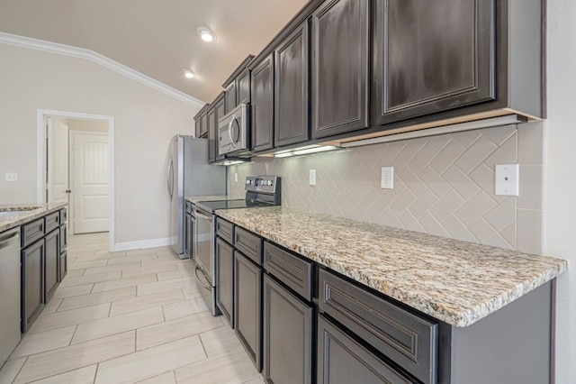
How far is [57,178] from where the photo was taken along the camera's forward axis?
4.53 meters

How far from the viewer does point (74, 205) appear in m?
5.30

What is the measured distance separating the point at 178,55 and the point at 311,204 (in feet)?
8.65

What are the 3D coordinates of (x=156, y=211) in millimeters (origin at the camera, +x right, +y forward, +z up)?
(-2253, 4488, -331)

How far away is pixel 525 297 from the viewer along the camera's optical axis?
79 cm

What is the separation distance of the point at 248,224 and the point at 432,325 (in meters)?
1.10

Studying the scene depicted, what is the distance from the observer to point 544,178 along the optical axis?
89 cm

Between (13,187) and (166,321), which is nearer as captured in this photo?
(166,321)

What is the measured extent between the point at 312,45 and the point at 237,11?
3.69ft

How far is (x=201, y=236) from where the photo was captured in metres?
2.55

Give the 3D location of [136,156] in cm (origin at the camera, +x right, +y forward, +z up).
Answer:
(-247, 428, 58)

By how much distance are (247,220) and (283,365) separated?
79cm

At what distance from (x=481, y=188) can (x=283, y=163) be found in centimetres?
165

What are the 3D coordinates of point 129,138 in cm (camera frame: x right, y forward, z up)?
(-254, 420, 86)

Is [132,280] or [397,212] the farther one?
[132,280]

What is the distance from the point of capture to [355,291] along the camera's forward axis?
0.79m

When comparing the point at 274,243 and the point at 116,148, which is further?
the point at 116,148

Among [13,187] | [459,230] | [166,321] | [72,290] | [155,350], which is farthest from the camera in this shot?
[13,187]

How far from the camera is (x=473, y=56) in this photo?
2.55 feet

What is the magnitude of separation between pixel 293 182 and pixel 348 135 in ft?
3.44

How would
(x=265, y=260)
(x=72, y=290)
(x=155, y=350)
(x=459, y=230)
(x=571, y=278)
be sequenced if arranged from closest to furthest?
1. (x=571, y=278)
2. (x=459, y=230)
3. (x=265, y=260)
4. (x=155, y=350)
5. (x=72, y=290)

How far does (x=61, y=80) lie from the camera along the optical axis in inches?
147

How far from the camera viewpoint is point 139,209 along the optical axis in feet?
14.3
